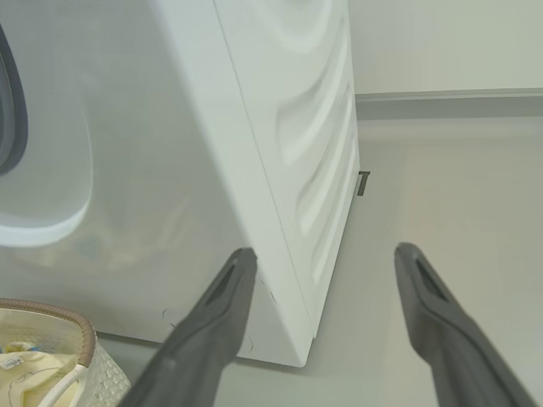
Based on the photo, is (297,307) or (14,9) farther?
(297,307)

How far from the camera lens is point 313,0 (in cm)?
36.2

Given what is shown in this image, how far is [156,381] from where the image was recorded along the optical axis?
6.5 centimetres

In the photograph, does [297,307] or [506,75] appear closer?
[297,307]

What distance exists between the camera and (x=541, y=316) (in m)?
0.38

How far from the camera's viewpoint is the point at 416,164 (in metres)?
0.63

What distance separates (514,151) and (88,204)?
26.22 inches

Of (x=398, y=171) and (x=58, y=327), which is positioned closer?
(x=58, y=327)

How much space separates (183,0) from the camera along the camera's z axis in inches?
7.31

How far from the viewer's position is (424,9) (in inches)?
22.80

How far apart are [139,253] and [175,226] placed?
0.222 feet

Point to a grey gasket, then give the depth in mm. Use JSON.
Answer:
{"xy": [8, 97], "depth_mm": 271}

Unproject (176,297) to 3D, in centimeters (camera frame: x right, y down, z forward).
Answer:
(-9.3, 9.5, 36.7)

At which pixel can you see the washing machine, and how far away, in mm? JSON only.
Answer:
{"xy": [170, 132], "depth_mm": 217}

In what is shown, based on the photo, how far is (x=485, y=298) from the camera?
415 millimetres

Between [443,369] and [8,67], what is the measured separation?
0.30 meters

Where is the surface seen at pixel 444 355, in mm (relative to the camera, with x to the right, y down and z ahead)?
(36, 32, 67)

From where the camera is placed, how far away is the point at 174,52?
184 millimetres

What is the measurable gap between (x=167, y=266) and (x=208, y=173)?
0.13 metres
